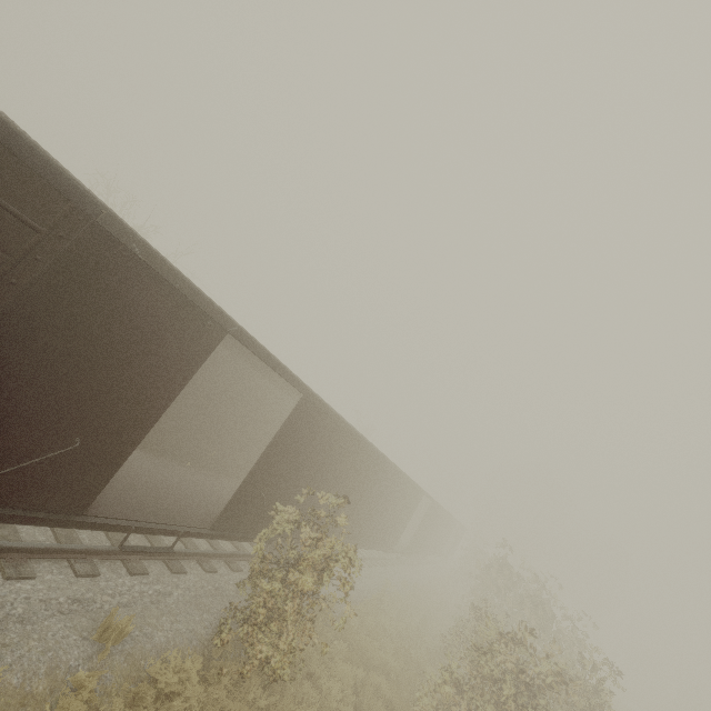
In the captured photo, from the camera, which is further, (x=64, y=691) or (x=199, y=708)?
(x=199, y=708)

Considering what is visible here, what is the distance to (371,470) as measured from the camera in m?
13.0

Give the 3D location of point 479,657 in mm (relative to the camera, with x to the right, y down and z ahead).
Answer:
(2858, 6960, 8203)

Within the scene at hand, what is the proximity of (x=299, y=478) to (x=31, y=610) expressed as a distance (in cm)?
533

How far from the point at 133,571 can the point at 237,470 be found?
18.4ft

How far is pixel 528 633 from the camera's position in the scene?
8.65m

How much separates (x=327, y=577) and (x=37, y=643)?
4.12 meters

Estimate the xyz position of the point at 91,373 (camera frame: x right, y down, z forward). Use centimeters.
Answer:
(-337, 23, 455)

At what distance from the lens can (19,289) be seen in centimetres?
374

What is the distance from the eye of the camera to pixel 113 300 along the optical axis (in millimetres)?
4438

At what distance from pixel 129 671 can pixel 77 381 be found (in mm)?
4472

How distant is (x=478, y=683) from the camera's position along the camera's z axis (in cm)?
850

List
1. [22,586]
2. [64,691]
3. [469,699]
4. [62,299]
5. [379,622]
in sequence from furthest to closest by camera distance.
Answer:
[379,622], [469,699], [22,586], [64,691], [62,299]

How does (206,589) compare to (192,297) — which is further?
(206,589)

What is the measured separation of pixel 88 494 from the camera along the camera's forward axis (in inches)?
201

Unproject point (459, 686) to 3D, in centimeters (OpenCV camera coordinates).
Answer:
(255, 811, 872)

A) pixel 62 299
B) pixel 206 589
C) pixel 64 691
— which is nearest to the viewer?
pixel 62 299

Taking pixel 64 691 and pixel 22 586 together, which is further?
pixel 22 586

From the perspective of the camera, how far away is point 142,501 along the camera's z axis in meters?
6.71

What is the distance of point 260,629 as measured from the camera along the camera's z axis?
21.2 feet

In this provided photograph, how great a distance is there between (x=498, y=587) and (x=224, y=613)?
58.7ft

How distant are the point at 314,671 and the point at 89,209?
10284mm

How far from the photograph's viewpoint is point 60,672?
459 cm
